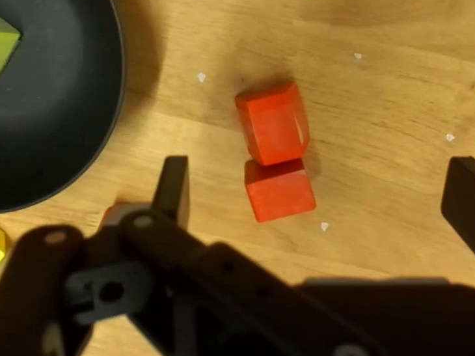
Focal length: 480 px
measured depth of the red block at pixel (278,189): 27.6 cm
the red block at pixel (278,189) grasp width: 3.6 cm
